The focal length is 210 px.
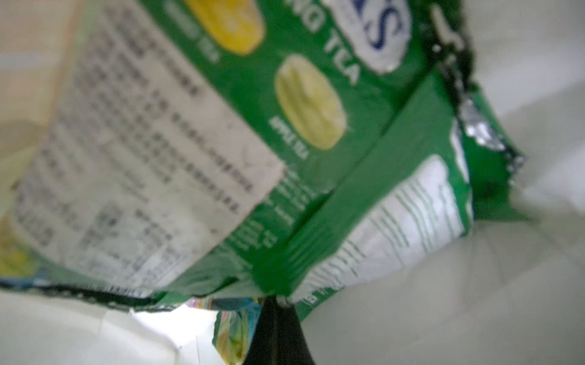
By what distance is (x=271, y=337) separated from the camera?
64 millimetres

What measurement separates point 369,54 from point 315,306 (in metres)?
0.11

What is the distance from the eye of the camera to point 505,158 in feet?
0.19

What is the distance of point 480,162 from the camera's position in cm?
6.2

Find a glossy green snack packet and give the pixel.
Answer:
(316,164)

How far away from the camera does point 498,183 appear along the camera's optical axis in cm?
6.4

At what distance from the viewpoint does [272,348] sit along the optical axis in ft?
0.20

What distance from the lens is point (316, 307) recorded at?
113 mm

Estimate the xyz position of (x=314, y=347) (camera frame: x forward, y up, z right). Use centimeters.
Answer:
(6.0, -4.5, 1.0)

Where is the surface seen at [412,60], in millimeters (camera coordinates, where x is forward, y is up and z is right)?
(51, 29, 33)

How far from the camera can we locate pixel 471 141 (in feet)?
0.19

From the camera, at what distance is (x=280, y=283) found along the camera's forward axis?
8.2cm
